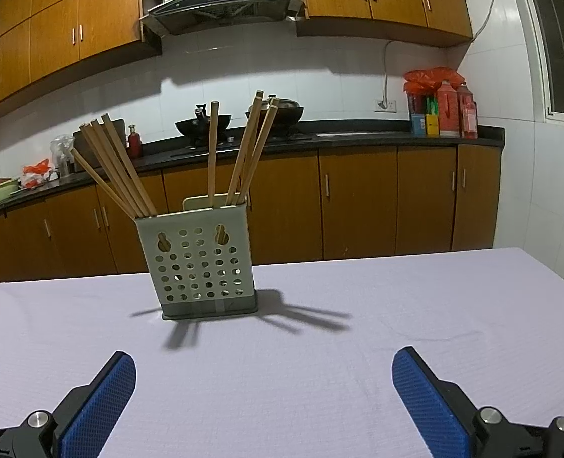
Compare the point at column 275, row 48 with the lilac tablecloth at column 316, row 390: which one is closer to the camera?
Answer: lilac tablecloth at column 316, row 390
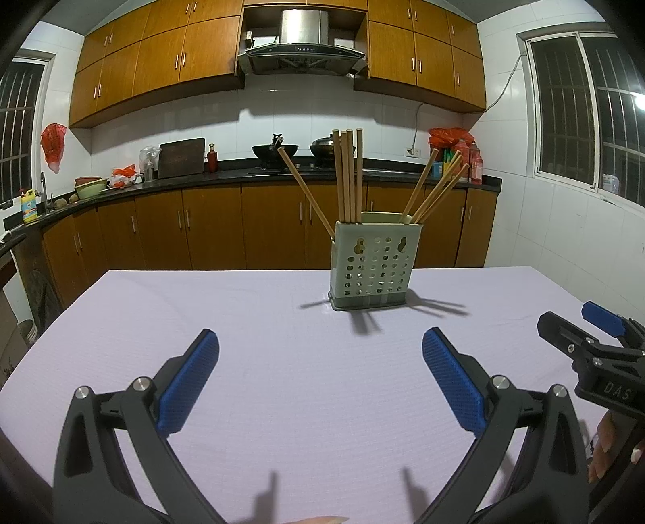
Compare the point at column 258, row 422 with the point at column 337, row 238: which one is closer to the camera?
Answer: point at column 258, row 422
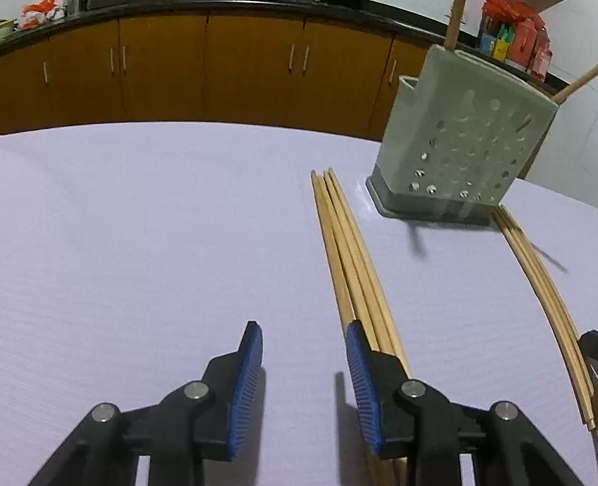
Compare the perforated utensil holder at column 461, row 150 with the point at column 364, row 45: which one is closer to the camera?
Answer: perforated utensil holder at column 461, row 150
